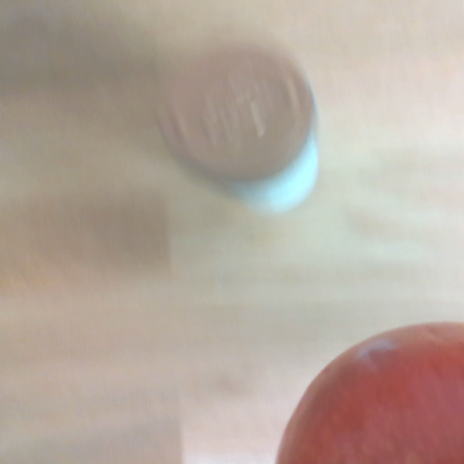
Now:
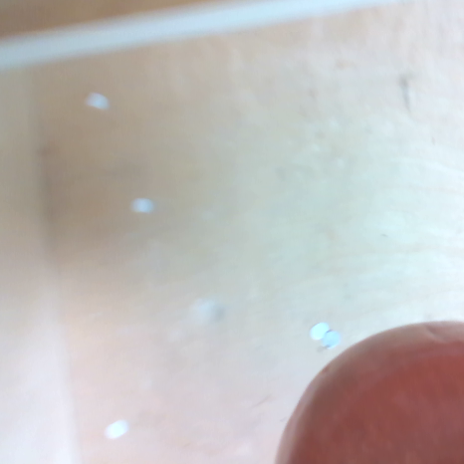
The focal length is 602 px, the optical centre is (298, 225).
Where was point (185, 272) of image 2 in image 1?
out of view
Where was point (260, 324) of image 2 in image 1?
out of view
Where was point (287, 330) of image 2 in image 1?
out of view
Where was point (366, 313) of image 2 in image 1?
out of view
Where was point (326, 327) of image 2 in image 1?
out of view
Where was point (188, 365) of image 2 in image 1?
out of view
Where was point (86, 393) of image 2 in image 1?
out of view
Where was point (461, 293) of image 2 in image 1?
out of view
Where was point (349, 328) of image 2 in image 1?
out of view
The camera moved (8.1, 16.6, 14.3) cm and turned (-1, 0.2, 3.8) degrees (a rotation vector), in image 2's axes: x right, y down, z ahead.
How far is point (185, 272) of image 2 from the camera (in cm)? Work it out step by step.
In image 1: out of view, so can't triangulate
Estimated depth ≈ 32.5 cm
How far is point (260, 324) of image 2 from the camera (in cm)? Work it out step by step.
In image 1: out of view, so can't triangulate
Estimated depth ≈ 32.3 cm
